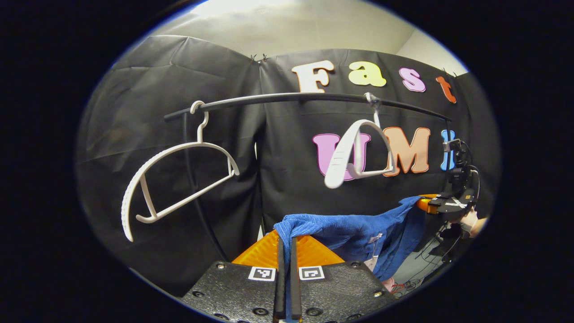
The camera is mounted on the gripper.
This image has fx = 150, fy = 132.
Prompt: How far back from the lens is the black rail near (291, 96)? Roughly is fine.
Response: 0.23 metres

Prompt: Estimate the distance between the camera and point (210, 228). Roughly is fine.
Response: 0.25 metres

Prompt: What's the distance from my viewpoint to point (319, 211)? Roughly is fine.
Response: 0.84 metres

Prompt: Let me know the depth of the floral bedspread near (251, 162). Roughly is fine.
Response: not found

